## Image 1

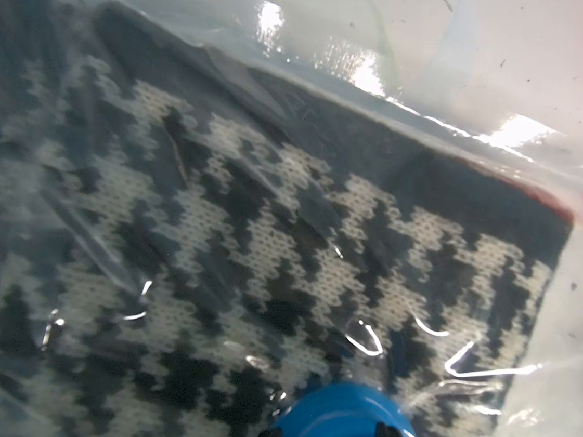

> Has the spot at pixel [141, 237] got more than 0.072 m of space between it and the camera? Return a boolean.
true
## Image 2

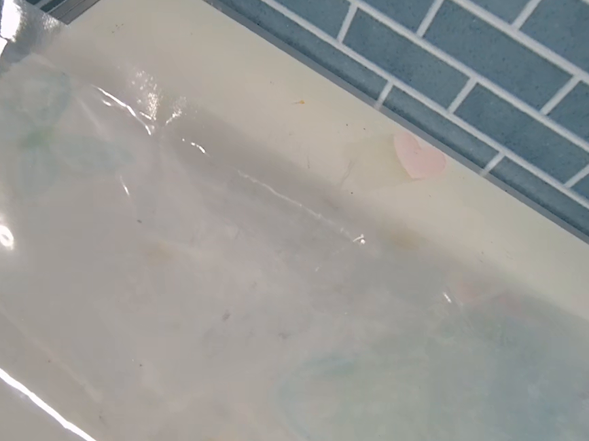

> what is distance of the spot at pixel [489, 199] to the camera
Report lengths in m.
0.449
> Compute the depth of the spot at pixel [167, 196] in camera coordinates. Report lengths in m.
0.340
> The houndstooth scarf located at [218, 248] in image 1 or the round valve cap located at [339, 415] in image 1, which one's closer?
round valve cap
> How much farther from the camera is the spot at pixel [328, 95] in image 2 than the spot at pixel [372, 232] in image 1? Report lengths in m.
0.329
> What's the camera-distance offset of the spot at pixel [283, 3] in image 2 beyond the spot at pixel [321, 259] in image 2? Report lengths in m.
0.130
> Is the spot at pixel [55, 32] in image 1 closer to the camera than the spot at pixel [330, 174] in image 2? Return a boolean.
true
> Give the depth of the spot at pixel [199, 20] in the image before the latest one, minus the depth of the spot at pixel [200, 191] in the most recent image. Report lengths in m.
-0.226
